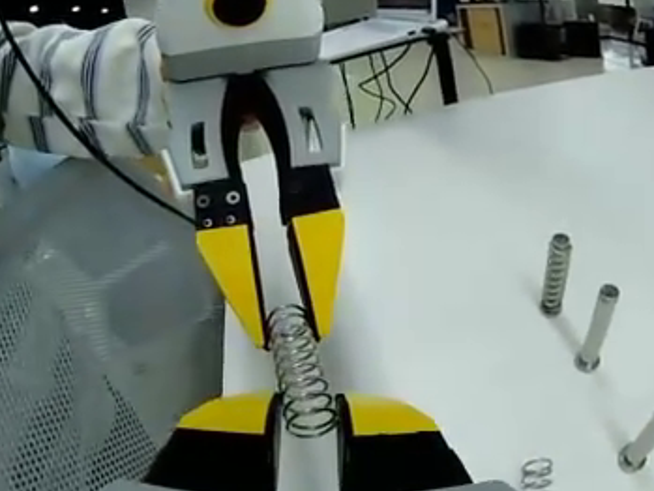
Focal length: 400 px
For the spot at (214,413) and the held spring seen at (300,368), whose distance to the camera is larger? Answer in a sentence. The held spring seen at (300,368) is deeper.
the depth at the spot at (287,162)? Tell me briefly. 16.5 cm or so.
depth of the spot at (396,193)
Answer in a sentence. It's roughly 42.8 cm from the lens.
